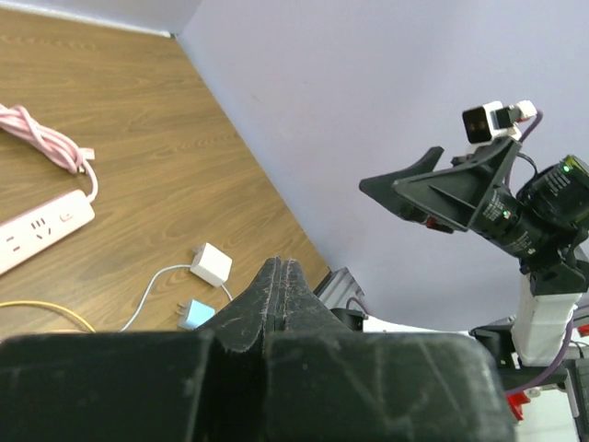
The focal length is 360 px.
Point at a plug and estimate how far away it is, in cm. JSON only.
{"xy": [212, 264], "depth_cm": 59.3}
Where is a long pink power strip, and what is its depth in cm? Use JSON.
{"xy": [28, 234], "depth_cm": 40.9}
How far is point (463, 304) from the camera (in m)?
0.85
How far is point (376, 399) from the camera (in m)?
0.03
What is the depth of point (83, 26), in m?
0.68
